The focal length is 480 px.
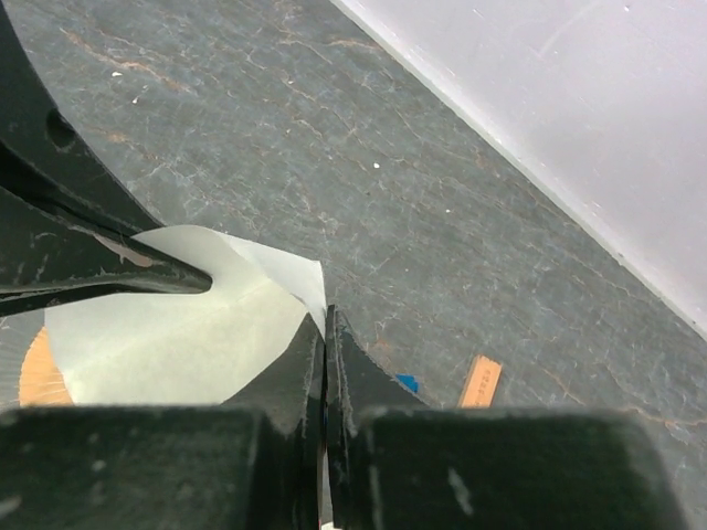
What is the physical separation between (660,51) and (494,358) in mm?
329

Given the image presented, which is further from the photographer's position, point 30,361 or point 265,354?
point 30,361

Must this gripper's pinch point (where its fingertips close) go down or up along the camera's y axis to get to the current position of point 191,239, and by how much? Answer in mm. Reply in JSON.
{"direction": "up", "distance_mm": 25}

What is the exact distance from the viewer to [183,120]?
0.536m

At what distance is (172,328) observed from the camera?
0.177 meters

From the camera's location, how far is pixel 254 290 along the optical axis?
17.4 cm

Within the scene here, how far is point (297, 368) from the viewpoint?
95 mm

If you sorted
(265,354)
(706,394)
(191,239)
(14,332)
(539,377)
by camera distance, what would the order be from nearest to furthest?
(191,239), (265,354), (14,332), (539,377), (706,394)

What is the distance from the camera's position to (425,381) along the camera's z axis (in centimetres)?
45.8

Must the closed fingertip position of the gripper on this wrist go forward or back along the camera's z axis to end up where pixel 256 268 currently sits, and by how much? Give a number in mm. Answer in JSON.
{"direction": "forward", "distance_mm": 24}

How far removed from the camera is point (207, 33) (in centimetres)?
60.4

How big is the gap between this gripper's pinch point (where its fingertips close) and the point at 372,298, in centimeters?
33.8

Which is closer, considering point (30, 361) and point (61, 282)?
point (61, 282)

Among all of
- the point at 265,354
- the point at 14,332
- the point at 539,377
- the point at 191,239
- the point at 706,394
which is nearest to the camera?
the point at 191,239

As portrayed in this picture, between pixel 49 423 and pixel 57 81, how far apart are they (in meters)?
0.625

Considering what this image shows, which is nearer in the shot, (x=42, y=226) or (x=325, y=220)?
(x=42, y=226)

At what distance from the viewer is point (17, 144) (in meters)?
0.082

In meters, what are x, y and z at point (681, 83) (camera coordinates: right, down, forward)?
(0.307, -0.171, 0.460)

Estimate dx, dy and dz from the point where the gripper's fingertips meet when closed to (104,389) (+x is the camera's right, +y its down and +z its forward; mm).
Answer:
(-87, 30, 28)

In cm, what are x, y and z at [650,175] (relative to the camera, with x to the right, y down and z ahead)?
(31.6, -9.6, 52.3)

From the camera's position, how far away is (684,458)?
0.479 meters

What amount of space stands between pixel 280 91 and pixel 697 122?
441mm

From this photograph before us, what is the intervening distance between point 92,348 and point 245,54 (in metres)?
0.520

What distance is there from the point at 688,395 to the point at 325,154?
18.44 inches

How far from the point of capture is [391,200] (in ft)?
1.788

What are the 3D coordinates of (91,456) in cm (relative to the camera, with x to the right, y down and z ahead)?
(-1.8, 1.3, 3.1)

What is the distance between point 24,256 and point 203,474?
0.078 m
